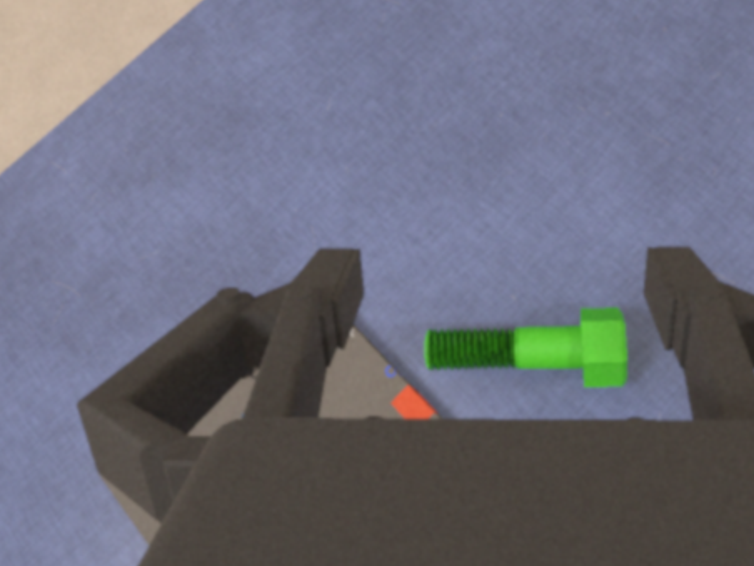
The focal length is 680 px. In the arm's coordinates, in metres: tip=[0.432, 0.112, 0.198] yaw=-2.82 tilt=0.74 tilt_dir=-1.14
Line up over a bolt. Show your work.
Bolt: at (539, 348)
Spot straight below the gripper: (537, 353)
Gap right in the picture ≈ 0.001 m
Gap up in the picture ≈ 0.003 m
Picture right, in the arm's axes = (cos(yaw), sin(yaw)) = (cos(-2.82), sin(-2.82)) = (-0.949, -0.316)
Picture up, in the arm's axes = (-sin(yaw), cos(yaw)) = (0.316, -0.949)
Move = gap right · picture right + gap up · picture up = 0.001 · (-0.949, -0.316) + 0.003 · (0.316, -0.949) = (0.000, -0.003) m
Target = tip + move = (0.432, 0.112) + (0.000, -0.003) = (0.432, 0.109) m
Length of the move = √(0.000² + (-0.003)²) = 0.003 m
Lined up before the move (within 0.02 m)? 0.003 < 0.02, so yes
